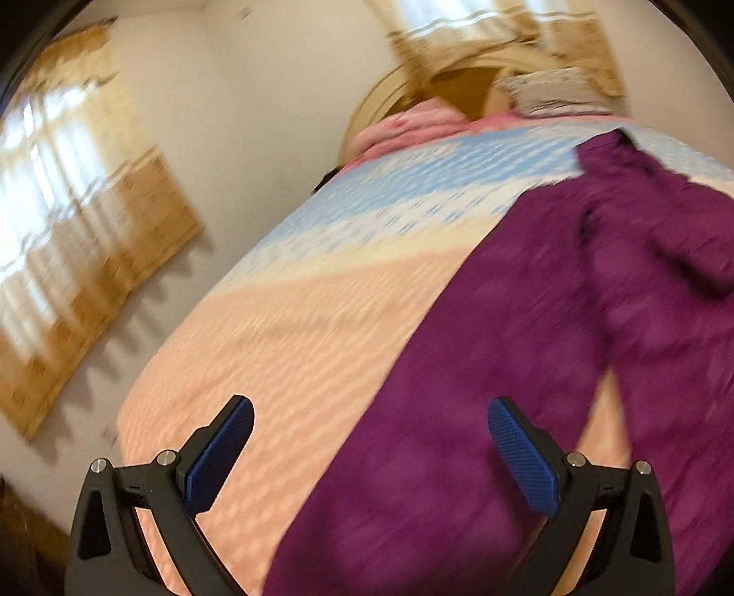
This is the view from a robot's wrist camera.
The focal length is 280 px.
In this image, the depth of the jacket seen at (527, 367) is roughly 16 cm.
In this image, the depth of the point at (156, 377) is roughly 40 cm.
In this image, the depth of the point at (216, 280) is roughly 145 cm.
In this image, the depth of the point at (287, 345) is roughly 30 cm.
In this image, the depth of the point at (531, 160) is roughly 47 cm.
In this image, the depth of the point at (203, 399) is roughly 29 cm.
